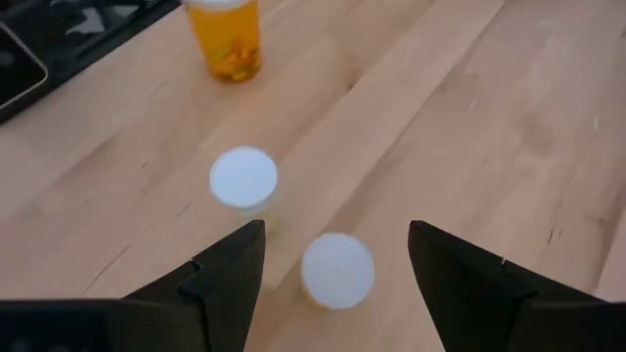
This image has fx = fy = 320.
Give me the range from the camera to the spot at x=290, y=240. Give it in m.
It's about 0.18 m away.
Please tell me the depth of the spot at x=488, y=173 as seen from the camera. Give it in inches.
The spot at x=488, y=173 sits about 8 in away.
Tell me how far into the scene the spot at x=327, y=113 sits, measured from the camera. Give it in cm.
That's 21 cm.
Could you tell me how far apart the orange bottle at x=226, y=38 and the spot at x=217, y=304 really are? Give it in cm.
~16 cm
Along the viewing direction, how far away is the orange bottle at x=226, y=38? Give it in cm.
Around 18 cm.
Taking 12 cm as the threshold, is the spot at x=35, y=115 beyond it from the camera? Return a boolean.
true
